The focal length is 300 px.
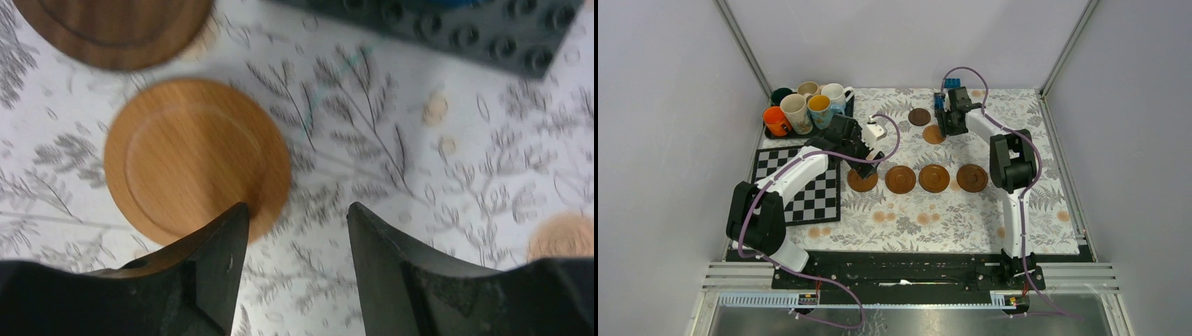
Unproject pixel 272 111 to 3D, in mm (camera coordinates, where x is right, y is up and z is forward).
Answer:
(-13, 28, 142)

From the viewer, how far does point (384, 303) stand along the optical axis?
87mm

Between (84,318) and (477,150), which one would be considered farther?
(477,150)

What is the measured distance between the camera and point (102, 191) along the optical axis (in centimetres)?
15.6

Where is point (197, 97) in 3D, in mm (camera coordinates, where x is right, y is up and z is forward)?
(-47, 34, 137)

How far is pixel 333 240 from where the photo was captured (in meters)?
0.162

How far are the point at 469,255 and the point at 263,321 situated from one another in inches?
4.85

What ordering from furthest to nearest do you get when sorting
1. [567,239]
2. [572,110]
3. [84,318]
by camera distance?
[567,239], [572,110], [84,318]

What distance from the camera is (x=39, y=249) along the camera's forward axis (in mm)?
168

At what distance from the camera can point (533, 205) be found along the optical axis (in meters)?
0.154

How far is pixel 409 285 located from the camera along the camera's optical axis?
67 millimetres

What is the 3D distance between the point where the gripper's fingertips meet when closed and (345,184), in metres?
0.027

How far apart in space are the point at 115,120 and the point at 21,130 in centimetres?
4.9

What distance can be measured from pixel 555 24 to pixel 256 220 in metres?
0.156

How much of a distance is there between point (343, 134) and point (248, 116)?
46 millimetres

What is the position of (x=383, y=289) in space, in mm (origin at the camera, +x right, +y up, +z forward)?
(24, -34, 87)

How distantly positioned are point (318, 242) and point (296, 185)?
0.035 meters

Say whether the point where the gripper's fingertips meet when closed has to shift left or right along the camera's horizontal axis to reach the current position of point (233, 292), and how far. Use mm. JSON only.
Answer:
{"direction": "left", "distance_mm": 25}

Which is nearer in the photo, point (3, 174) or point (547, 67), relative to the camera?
point (547, 67)

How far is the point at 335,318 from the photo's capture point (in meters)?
0.178

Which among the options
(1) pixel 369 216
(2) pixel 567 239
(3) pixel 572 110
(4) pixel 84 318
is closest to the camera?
(4) pixel 84 318

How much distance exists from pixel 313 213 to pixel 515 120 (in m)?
0.106

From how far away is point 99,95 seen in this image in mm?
141

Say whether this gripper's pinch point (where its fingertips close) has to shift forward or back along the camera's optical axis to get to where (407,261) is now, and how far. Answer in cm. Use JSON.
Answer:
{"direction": "back", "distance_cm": 7.5}

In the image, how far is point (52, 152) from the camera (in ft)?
0.493

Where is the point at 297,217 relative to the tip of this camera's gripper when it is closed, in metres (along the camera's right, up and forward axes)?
(0.000, -0.006, 0.009)
